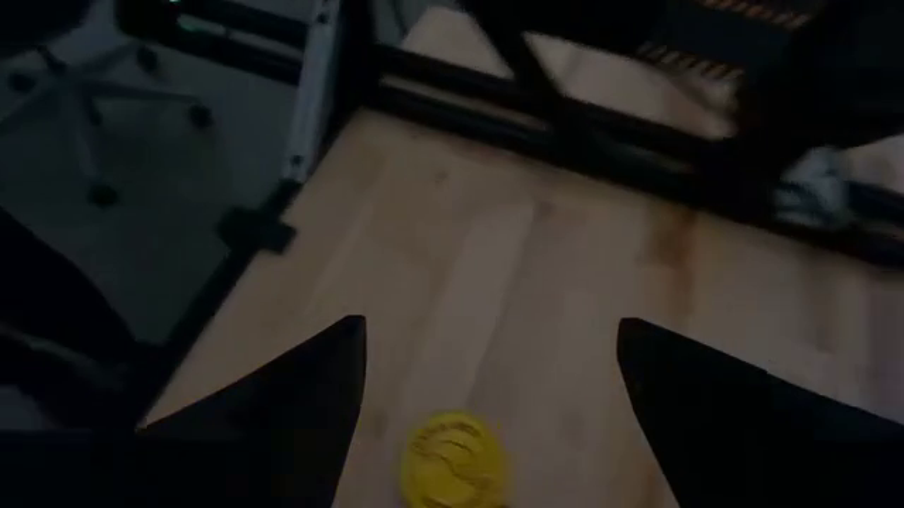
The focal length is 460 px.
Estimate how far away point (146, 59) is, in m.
1.685
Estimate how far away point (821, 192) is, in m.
0.390
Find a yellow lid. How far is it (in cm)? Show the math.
Position in the image: (455, 459)
Endpoints: (401, 459), (504, 459)
Span in pixels = 504 - 401 = 103 px
Physical span ≈ 4.6 cm
Distance from the camera = focal length × physical span / span in pixels = 460 × 4.6 / 103 = 20.5 cm
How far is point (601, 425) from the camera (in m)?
0.318
